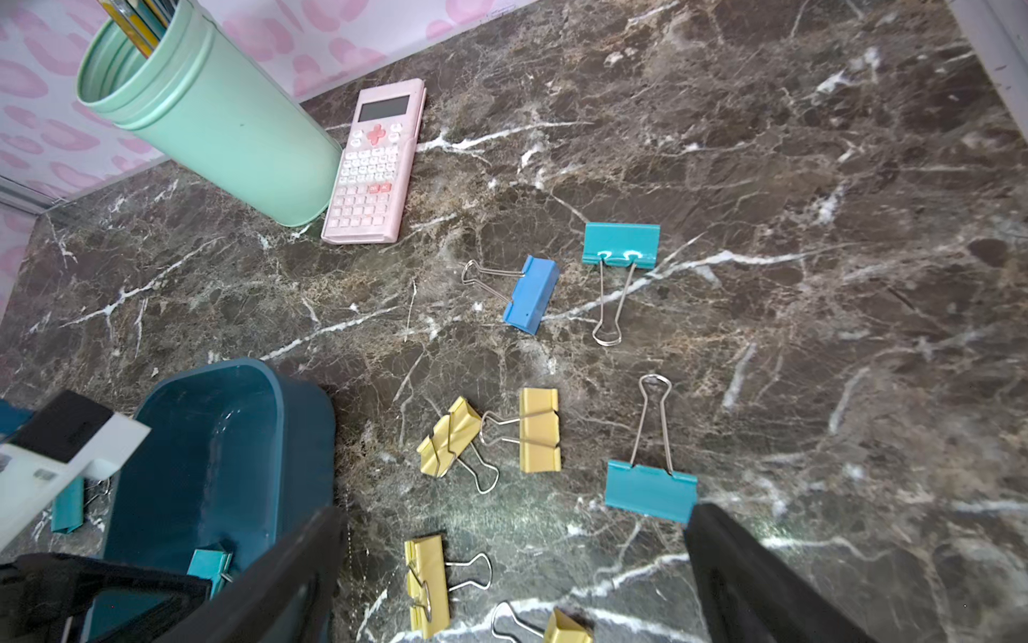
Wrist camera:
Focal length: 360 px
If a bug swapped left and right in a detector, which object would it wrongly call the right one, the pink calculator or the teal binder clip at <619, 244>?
The pink calculator.
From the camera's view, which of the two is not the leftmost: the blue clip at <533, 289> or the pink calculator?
The blue clip.
